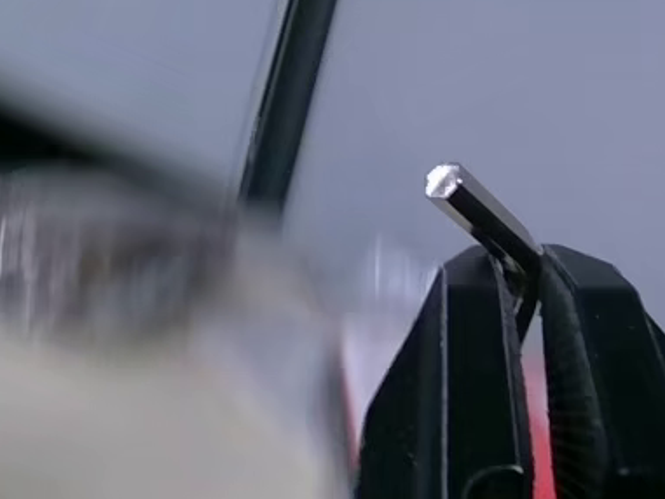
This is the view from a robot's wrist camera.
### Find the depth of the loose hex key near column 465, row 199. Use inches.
About 3.5 inches

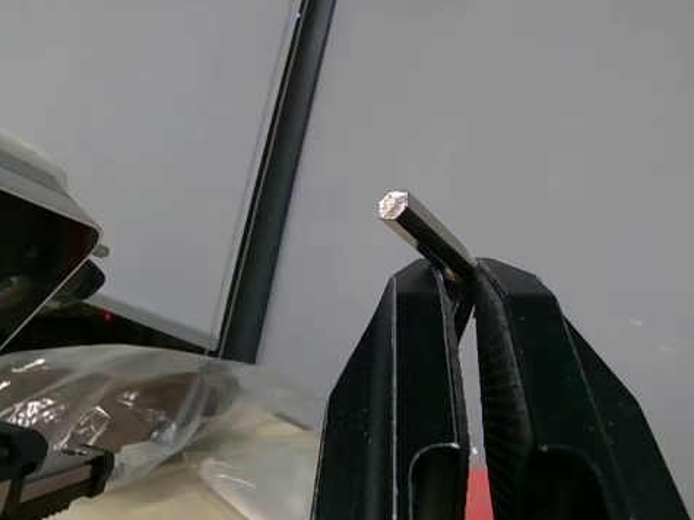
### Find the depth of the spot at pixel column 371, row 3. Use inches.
About 31.8 inches

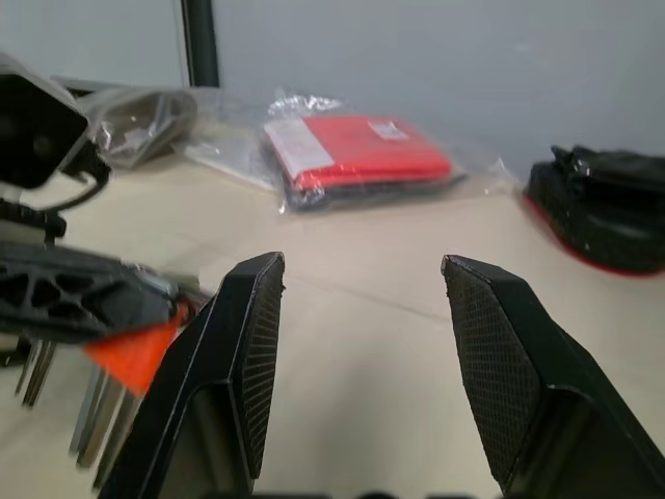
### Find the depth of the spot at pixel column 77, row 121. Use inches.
About 6.6 inches

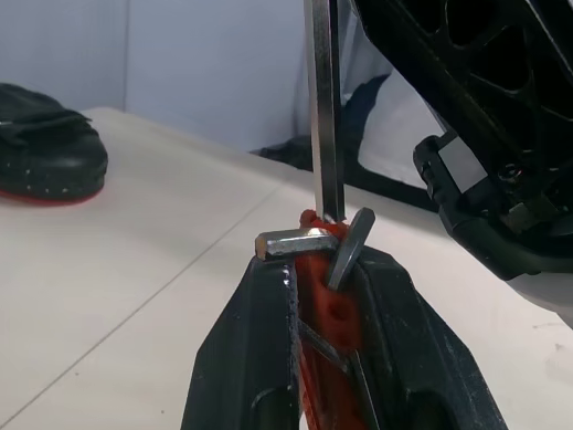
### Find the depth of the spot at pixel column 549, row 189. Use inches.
About 3.5 inches

